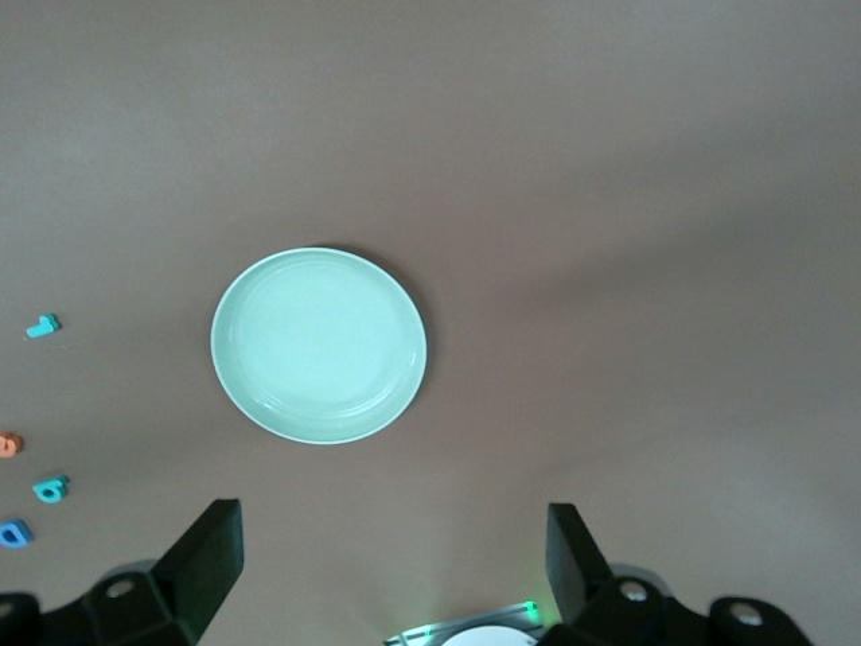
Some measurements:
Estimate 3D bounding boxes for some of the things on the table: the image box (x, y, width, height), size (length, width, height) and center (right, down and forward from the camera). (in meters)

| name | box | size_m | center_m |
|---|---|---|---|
| turquoise plate | [211, 248, 215, 196] | [0.194, 0.191, 0.019] | [-0.103, 0.025, 0.498] |

